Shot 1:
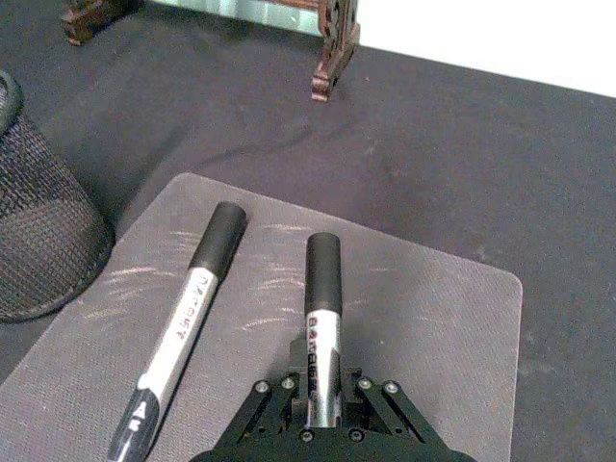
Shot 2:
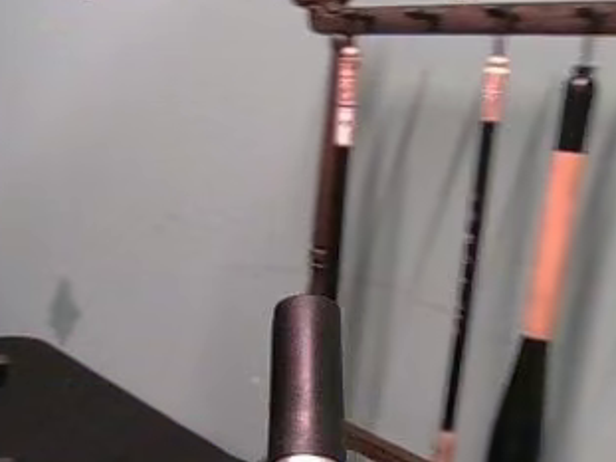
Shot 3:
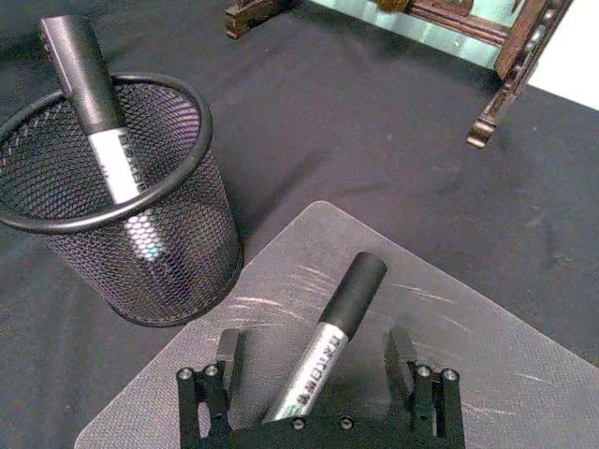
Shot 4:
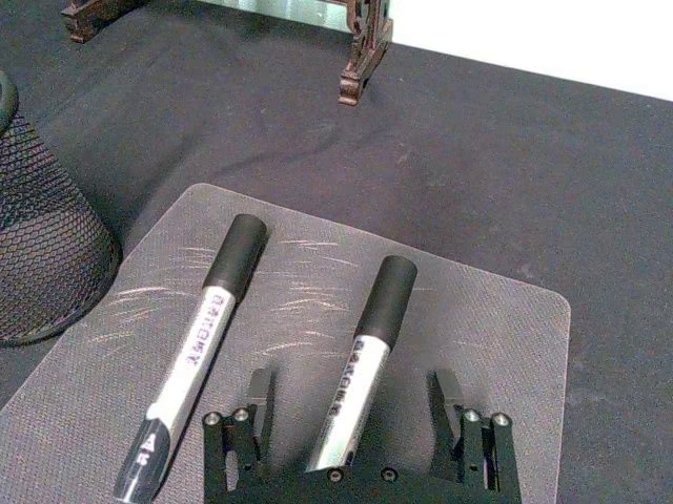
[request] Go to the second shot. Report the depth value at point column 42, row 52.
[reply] 83 centimeters
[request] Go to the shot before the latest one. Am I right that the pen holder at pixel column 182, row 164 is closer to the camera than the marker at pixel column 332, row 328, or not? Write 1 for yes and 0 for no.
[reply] 1
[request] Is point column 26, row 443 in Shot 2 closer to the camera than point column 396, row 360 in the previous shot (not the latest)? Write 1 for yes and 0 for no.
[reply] 0
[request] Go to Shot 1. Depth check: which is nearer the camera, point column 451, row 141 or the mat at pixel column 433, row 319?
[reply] the mat at pixel column 433, row 319
